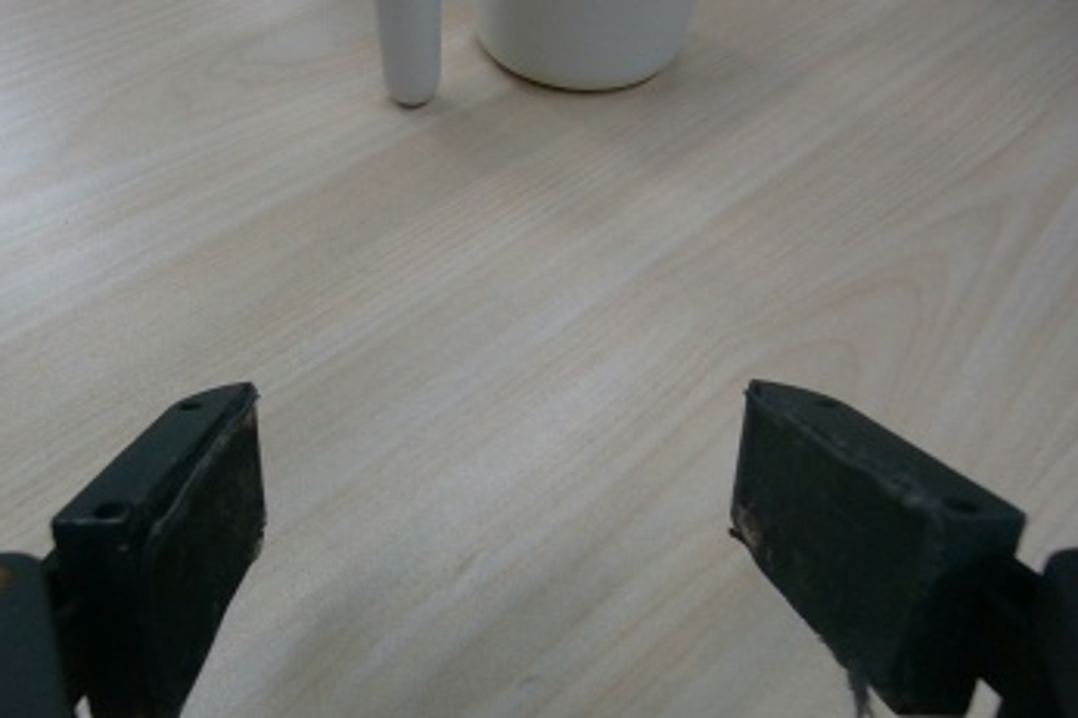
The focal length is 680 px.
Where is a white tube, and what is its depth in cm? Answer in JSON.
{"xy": [408, 57], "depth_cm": 19.6}
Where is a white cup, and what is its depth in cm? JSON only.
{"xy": [582, 45], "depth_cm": 20.1}
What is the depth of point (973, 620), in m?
0.066
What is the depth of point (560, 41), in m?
0.201
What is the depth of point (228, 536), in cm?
8.5
